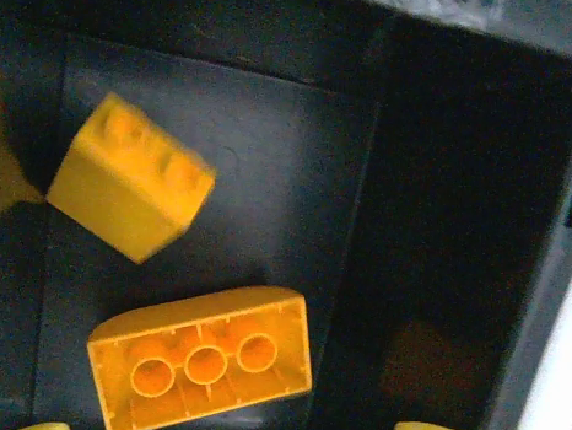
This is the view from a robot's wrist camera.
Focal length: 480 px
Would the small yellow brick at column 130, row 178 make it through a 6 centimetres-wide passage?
yes
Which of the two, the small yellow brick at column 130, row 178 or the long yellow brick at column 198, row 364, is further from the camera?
the long yellow brick
